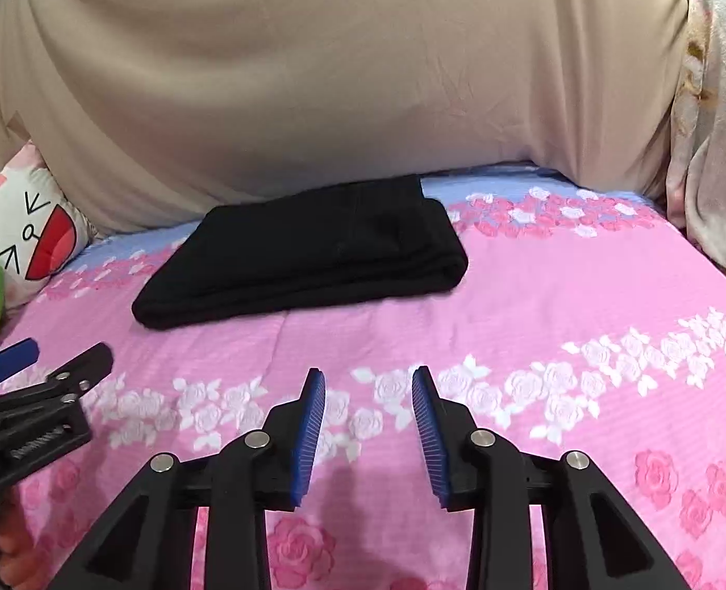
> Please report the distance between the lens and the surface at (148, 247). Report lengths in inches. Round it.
around 19 in
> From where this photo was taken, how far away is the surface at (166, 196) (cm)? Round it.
around 49 cm
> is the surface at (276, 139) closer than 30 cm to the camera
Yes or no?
no
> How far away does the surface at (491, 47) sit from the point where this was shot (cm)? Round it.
around 30 cm
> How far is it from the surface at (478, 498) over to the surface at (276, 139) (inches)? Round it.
around 17 in
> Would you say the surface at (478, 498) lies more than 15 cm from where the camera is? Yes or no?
no
